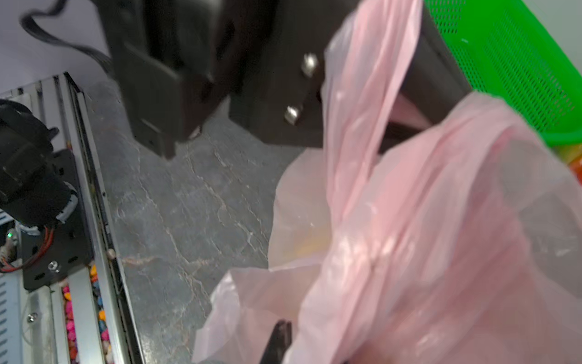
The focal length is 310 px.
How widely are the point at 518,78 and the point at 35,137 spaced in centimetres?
64.2

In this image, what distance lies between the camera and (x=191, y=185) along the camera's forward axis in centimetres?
44.1

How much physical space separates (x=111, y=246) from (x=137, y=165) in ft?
0.400

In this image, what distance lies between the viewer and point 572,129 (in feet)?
1.162

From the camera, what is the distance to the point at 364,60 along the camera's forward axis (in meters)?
0.074

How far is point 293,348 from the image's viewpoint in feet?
0.250

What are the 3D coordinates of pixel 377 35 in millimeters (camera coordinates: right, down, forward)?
(20, -32, 71)

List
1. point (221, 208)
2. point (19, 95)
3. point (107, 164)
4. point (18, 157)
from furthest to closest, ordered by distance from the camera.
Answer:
1. point (19, 95)
2. point (107, 164)
3. point (221, 208)
4. point (18, 157)

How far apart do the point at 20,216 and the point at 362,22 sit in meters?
0.451

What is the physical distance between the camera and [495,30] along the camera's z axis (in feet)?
1.706

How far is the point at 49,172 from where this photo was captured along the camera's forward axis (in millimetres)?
374

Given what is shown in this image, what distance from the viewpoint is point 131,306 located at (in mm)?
354

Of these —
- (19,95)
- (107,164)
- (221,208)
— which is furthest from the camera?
(19,95)

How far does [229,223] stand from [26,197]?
22.5 centimetres

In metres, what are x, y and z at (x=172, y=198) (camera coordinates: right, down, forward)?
(-0.161, 0.020, 0.429)

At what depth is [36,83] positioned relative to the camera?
58.4 centimetres

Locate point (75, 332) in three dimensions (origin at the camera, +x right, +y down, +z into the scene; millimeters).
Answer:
(-229, 148, 343)

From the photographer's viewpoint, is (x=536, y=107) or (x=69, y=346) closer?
(x=69, y=346)

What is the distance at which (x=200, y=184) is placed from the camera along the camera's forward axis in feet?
1.448

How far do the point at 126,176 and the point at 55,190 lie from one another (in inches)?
3.40

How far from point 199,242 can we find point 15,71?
0.486 metres

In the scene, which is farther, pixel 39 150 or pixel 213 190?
pixel 213 190
